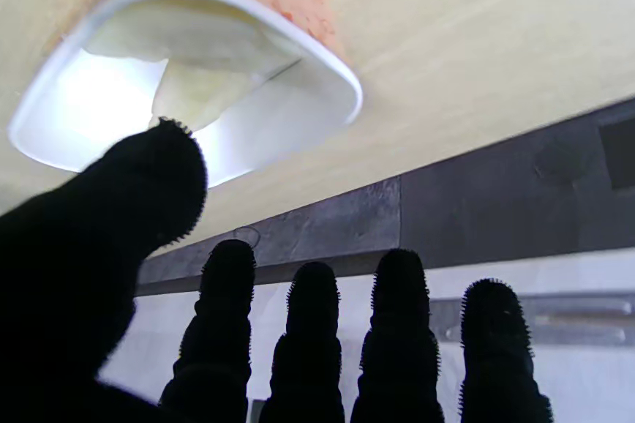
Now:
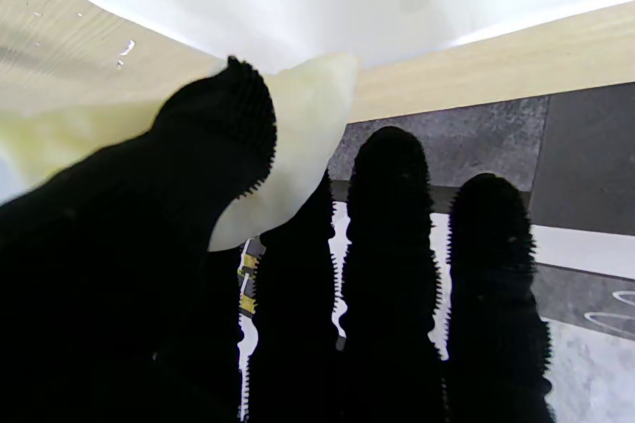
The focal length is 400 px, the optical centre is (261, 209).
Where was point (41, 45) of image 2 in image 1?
[2, 190]
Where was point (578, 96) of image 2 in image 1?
[414, 174]
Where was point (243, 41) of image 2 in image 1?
hidden
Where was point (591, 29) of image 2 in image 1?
[390, 132]
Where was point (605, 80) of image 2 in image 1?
[425, 160]
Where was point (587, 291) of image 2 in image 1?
[453, 316]
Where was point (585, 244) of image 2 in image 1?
[444, 280]
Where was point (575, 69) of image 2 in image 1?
[399, 156]
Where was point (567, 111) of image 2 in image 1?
[410, 185]
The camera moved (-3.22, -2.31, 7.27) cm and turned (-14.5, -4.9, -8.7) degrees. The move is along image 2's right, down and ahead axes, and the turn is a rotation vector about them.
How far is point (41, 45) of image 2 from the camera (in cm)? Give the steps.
Same point in image 1: (2, 190)
Lens distortion: small
Without the rotation = (2, 190) rotated by (14.5, 4.9, 8.7) degrees = (49, 51)
Parallax in x = 49 - 41 = 8 px, too small to triangulate
Depth ≈ 30.8 cm
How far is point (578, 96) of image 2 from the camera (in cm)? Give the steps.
Same point in image 1: (414, 174)
Lens distortion: small
Without the rotation = (414, 174) rotated by (14.5, 4.9, 8.7) degrees = (476, 93)
Parallax in x = 476 - 578 = -102 px
Pixels from centre = 476 - 261 = 215 px
Depth = (focal length · move right - pixels from centre · move ahead) / parallax = (400 · (-3.22) - 215 · 7.27) / (-102) = (-1288 - 1563.05) / (-102) = -2851.05 / (-102) = 28.0 cm
